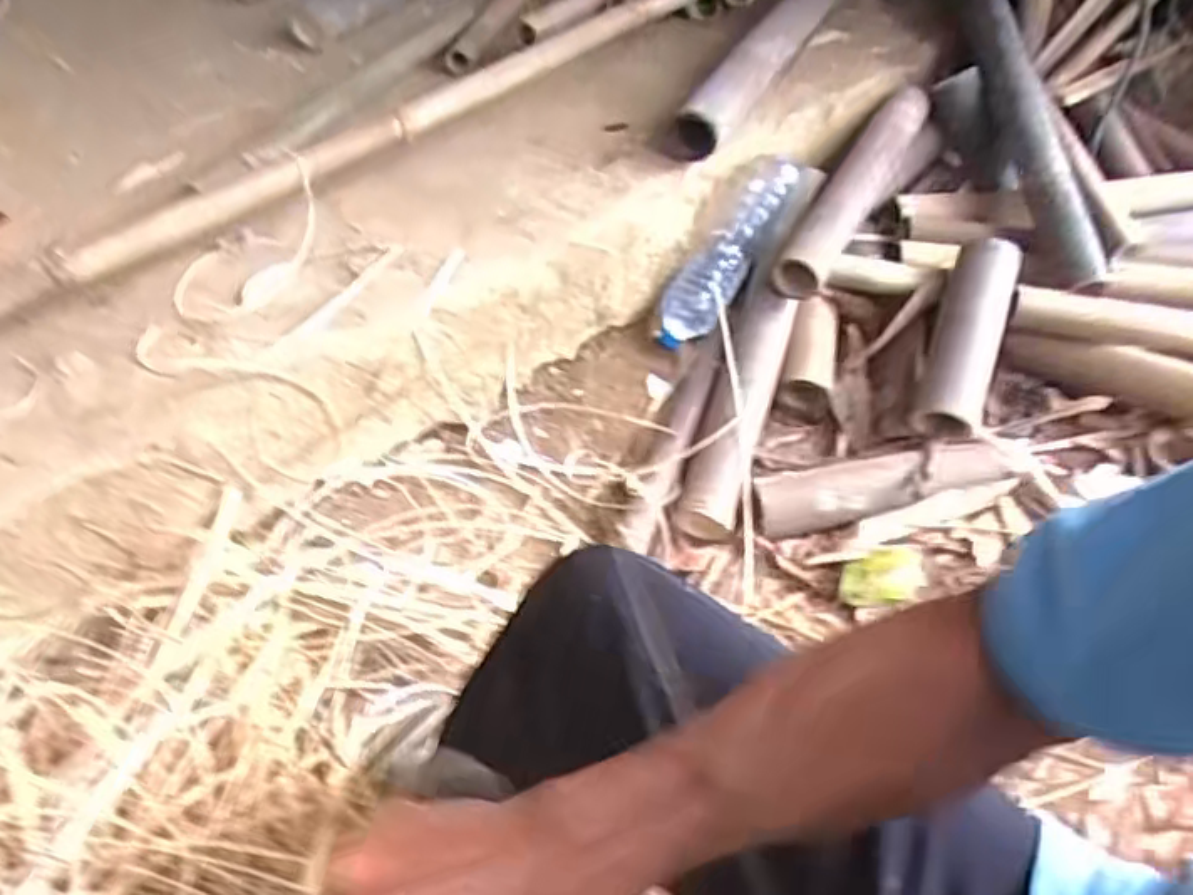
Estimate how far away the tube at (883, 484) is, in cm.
123.6
